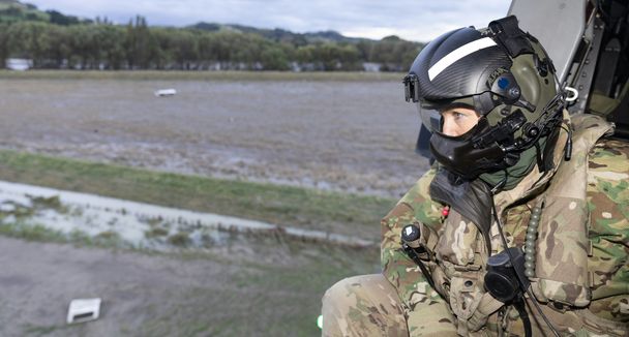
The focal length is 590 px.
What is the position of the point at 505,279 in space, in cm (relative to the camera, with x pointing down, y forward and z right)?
(41, 220, 71)

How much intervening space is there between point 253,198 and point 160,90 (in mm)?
31495

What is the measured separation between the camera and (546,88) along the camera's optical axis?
2.47 meters

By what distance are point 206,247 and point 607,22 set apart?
5260mm

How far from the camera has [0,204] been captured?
9.16 meters

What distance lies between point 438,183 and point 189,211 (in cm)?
695

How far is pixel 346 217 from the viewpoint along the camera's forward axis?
879cm

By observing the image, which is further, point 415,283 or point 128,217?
point 128,217

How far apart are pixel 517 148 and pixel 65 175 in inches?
418

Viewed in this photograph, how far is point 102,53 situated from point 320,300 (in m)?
59.0

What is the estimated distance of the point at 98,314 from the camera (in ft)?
18.6

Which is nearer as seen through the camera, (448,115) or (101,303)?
(448,115)

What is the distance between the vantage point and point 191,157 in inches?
587

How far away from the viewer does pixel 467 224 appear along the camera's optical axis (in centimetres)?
246

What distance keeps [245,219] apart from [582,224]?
6.79m

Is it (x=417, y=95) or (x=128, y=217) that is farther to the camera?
(x=128, y=217)

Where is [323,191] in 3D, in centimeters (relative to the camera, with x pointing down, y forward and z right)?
(41, 1041, 16)

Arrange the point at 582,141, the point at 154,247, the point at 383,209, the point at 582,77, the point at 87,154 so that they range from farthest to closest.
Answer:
1. the point at 87,154
2. the point at 383,209
3. the point at 154,247
4. the point at 582,77
5. the point at 582,141

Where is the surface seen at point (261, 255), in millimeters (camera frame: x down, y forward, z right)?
(1076, 7262, -656)

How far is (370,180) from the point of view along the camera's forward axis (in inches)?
488

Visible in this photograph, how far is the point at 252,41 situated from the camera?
71188mm

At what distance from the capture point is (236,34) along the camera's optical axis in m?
74.0

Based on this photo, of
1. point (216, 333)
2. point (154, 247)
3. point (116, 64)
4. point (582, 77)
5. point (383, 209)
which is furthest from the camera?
point (116, 64)
